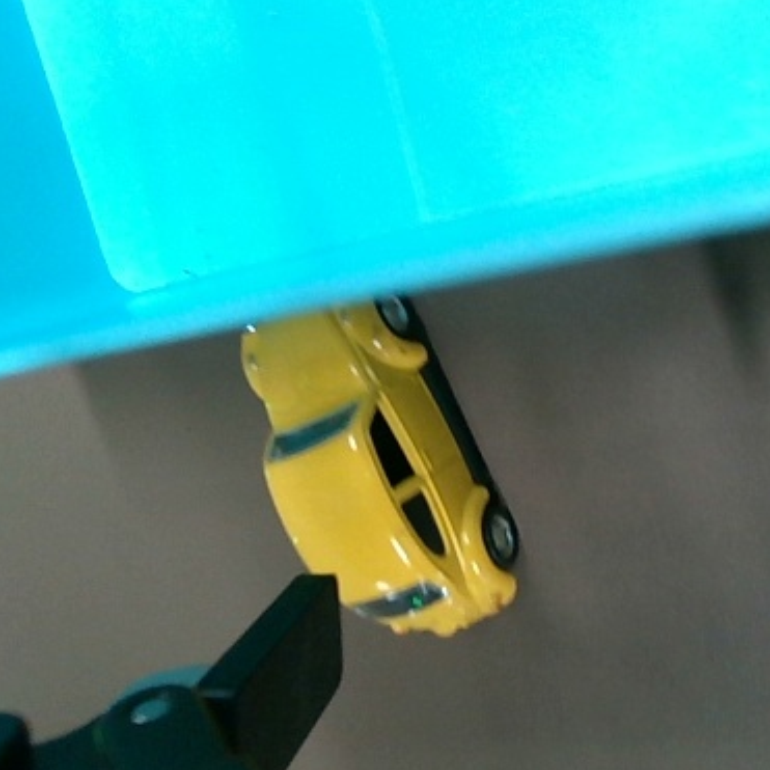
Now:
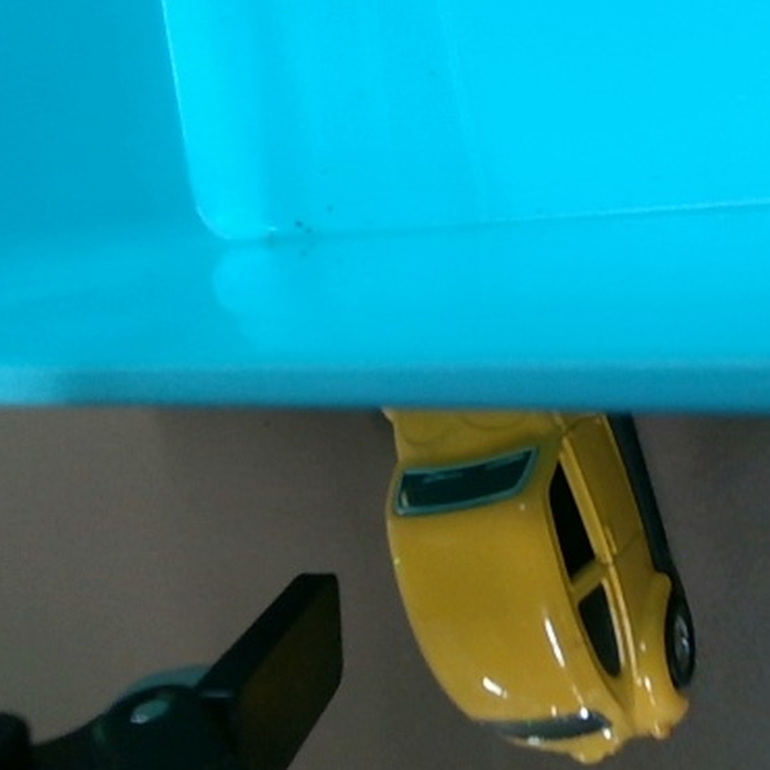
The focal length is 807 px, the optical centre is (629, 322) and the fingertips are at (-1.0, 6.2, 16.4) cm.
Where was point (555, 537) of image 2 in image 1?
[377, 459]
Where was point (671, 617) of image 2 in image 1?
[489, 517]
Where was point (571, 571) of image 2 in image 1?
[393, 482]
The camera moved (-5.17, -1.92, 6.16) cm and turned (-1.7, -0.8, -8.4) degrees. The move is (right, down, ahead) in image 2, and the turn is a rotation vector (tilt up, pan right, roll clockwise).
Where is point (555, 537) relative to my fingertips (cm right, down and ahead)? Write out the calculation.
In image 1: (377, 459)
Lens distortion: small
Without the rotation = (377, 459) rotated by (1.7, 0.8, 8.4) degrees = (375, 397)
Disparity in x = 375 - 555 = -180 px
Pixels from centre = 375 - 629 = -254 px
Depth = (focal length * move right - pixels from centre * move ahead) / disparity = (807 * (-5.17) - (-254) * 6.16) / (-180) = (-4172.19 - (-1564.64)) / (-180) = -2607.55 / (-180) = 14.5 cm
Right of the camera = (x - centre x) * depth / focal length = (555 - 629) * 14.5 / 807 = -1.3 cm
Down from the camera = (y - centre y) * depth / focal length = (537 - 322) * 14.5 / 807 = 3.9 cm
Offset = (right, down, depth) - fingertips = (-1.3, 3.9, 14.5) - (-1.0, 6.2, 16.4) = (-0.3, -2.3, -1.9) cm
Would closing now pinch that exact spot? no
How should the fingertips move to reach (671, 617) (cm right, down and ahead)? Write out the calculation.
In image 1: (489, 517)
Lens distortion: small
Without the rotation = (489, 517) rotated by (1.7, 0.8, 8.4) degrees = (476, 470)
Disparity in x = 476 - 671 = -195 px
Pixels from centre = 476 - 629 = -153 px
Depth = (focal length * move right - pixels from centre * move ahead) / disparity = (807 * (-5.17) - (-153) * 6.16) / (-195) = (-4172.19 - (-942.48)) / (-195) = -3229.71 / (-195) = 16.6 cm
Right of the camera = (x - centre x) * depth / focal length = (671 - 629) * 16.6 / 807 = 0.9 cm
Down from the camera = (y - centre y) * depth / focal length = (617 - 322) * 16.6 / 807 = 6.1 cm
Offset = (right, down, depth) - fingertips = (0.9, 6.1, 16.6) - (-1.0, 6.2, 16.4) = (1.9, -0.1, 0.2) cm
Would closing now pinch that exact spot? yes
